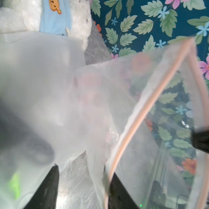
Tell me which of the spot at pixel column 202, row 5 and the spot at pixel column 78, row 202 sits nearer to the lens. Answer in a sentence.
Out of the spot at pixel column 202, row 5 and the spot at pixel column 78, row 202, closest to the camera is the spot at pixel column 78, row 202.
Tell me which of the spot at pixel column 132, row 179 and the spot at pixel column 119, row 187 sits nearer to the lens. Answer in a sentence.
Out of the spot at pixel column 132, row 179 and the spot at pixel column 119, row 187, closest to the camera is the spot at pixel column 119, row 187.
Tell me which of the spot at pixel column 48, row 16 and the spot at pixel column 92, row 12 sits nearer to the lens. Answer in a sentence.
Out of the spot at pixel column 48, row 16 and the spot at pixel column 92, row 12, closest to the camera is the spot at pixel column 48, row 16.
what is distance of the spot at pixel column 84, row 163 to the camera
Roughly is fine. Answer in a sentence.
From where the picture was taken, the spot at pixel column 84, row 163 is about 27cm away.
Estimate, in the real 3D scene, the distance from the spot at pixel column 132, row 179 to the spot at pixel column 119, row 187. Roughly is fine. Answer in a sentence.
Measured point to point, the spot at pixel column 132, row 179 and the spot at pixel column 119, row 187 are 36cm apart.
